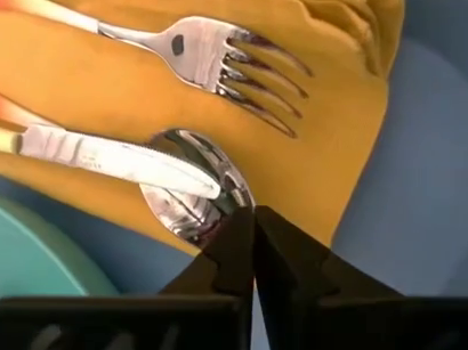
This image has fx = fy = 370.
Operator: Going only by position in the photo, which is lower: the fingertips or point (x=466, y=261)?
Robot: Point (x=466, y=261)
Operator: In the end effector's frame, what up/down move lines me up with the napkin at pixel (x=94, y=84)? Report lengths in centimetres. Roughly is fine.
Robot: 3cm up
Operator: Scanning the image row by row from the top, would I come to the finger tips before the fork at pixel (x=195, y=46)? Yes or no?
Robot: No
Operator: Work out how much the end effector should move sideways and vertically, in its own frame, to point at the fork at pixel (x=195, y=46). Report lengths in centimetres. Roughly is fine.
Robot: 2cm left, 5cm up
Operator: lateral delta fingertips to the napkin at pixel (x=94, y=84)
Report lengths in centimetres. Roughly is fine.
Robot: 6cm left
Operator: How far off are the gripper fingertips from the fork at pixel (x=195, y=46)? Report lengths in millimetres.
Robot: 63mm
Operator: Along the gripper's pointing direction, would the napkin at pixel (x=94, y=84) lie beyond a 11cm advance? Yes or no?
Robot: No
